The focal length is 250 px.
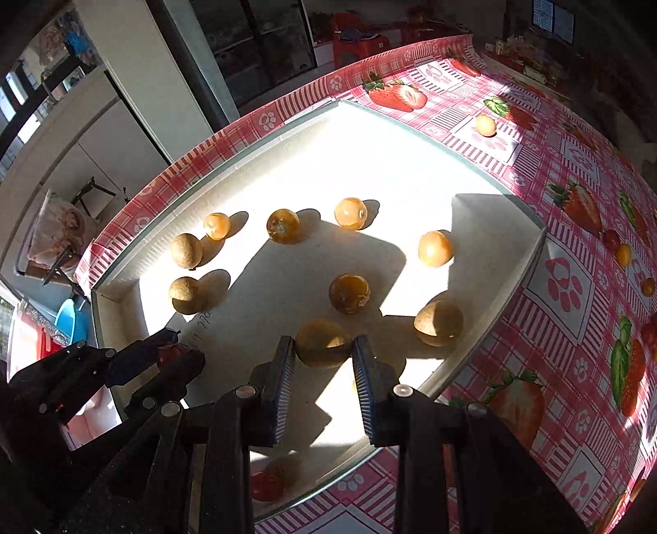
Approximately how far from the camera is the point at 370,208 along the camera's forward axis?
17.1cm

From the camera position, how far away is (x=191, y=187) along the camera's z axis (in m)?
0.168

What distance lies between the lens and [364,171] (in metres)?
0.187

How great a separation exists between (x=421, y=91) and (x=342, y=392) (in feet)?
1.165

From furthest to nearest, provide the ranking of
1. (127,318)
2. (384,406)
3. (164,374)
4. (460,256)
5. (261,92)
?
(261,92)
(127,318)
(460,256)
(164,374)
(384,406)

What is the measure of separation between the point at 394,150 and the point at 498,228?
104 millimetres

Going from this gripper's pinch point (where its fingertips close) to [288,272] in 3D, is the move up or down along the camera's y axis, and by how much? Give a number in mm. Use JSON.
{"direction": "up", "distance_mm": 42}

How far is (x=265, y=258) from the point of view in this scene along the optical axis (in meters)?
0.167

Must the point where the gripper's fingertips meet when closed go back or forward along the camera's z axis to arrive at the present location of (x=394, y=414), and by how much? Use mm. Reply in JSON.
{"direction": "back", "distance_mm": 60}

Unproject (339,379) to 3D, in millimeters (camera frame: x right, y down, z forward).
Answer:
(10, 53, 129)

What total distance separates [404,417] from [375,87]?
1.074 ft

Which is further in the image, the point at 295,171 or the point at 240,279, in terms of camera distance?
the point at 295,171

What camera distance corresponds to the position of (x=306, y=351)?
0.366 feet

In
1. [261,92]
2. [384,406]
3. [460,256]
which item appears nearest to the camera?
[384,406]

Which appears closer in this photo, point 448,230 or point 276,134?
point 448,230

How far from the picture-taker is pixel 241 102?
52.58 inches

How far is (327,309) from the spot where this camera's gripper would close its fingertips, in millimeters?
26

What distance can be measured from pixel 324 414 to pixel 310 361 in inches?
1.41

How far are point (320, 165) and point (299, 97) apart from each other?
0.085m

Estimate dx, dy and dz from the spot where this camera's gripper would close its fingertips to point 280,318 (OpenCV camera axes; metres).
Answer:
(-0.026, -0.014, 0.019)

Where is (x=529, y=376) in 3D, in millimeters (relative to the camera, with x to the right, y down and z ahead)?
(129, 60, 109)

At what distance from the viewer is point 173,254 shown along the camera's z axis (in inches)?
6.22

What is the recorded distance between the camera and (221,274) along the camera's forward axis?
0.551 ft

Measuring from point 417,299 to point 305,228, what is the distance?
0.088 m

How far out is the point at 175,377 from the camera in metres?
0.111

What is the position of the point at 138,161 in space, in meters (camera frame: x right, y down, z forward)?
(-0.923, -0.600, 0.914)

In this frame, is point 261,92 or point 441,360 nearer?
point 441,360
